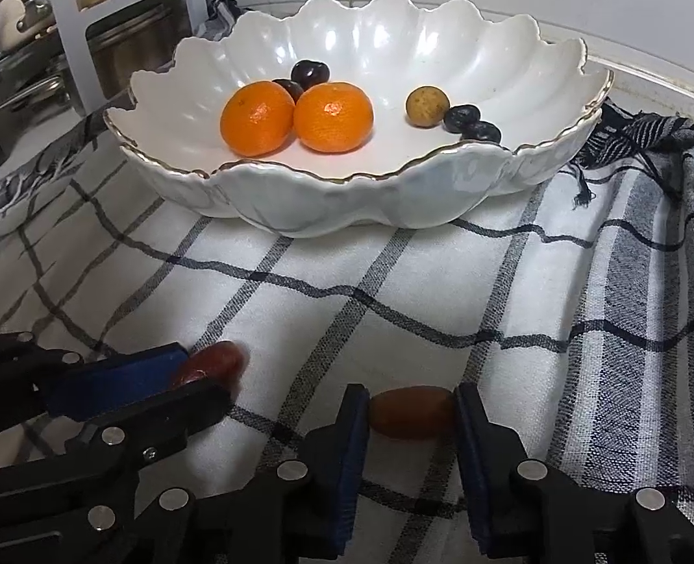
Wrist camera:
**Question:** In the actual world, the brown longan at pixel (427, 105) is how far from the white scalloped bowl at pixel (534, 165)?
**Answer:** 10.9 cm.

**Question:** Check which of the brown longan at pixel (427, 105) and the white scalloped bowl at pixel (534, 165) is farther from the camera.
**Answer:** The brown longan.

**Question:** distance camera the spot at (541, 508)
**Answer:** 6.2 cm.

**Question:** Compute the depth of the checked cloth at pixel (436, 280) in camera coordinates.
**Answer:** 16.4 cm.

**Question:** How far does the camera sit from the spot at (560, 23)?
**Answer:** 24.3 cm.

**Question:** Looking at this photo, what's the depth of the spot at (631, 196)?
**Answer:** 16.3 cm.

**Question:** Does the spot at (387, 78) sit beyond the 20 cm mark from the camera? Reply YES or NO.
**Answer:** YES.

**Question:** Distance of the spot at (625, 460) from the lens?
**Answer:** 9.6 cm.

